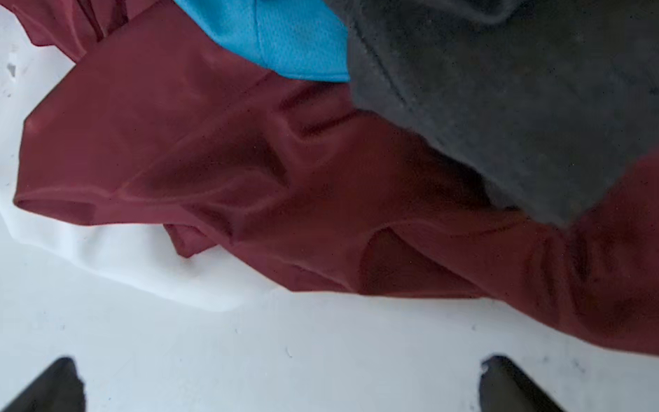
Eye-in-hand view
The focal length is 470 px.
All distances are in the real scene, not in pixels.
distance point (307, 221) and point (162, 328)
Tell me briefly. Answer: The 3D distance between point (307, 221) and point (162, 328) comes to 0.08 metres.
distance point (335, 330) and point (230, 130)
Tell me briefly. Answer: The 3D distance between point (335, 330) and point (230, 130) comes to 0.09 metres.
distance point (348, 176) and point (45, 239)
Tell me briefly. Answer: The 3D distance between point (348, 176) and point (45, 239) comes to 0.14 metres.
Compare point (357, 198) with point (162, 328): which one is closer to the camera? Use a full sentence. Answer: The nearer to the camera, of point (357, 198) and point (162, 328), is point (357, 198).
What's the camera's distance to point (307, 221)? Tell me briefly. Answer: Point (307, 221) lies at roughly 0.16 metres from the camera.
